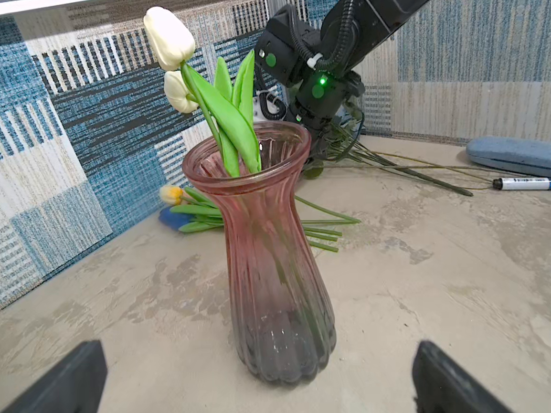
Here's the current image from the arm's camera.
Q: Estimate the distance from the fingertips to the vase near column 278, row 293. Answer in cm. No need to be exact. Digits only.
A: 17
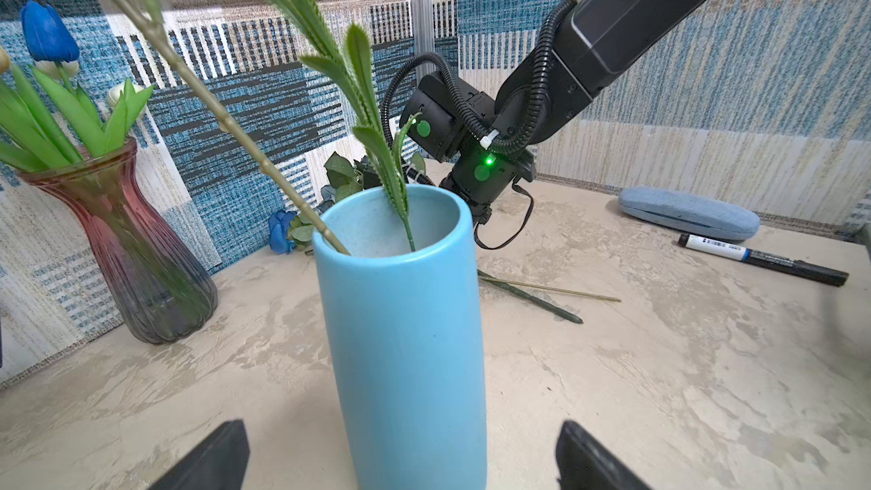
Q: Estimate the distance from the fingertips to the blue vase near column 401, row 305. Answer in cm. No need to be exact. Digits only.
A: 4
